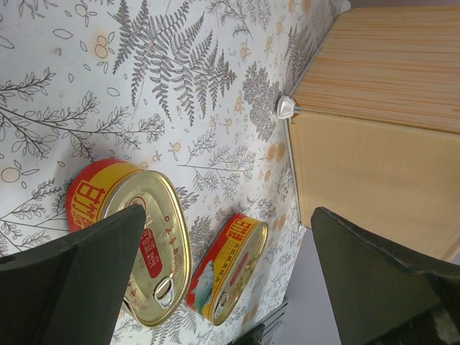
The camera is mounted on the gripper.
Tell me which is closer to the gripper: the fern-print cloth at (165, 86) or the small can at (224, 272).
fern-print cloth
